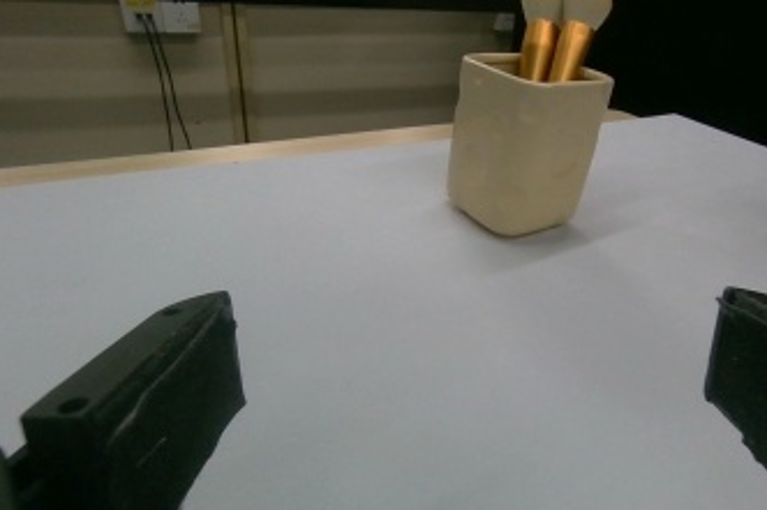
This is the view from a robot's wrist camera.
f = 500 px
- Please report the distance between the lens and the cream square ceramic cup. Report lengths in centimeters.
- 30.4 cm.
- Please work out how wide the cream square ceramic cup is. Report lengths in centimeters.
- 9.5 cm.
